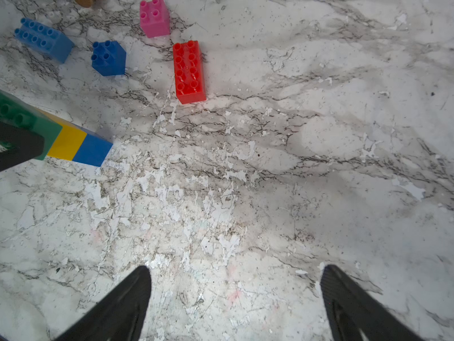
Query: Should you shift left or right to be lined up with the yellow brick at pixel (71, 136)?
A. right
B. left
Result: B
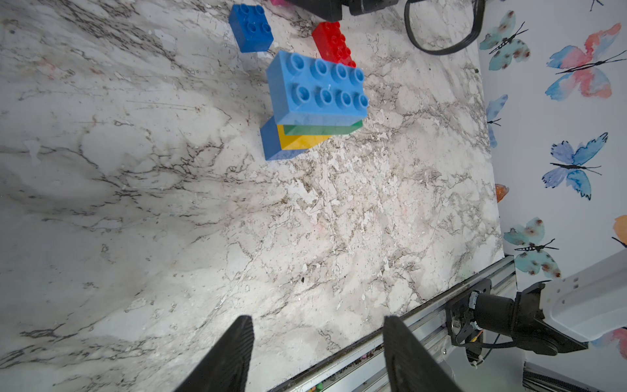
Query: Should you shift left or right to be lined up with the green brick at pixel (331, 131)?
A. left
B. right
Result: B
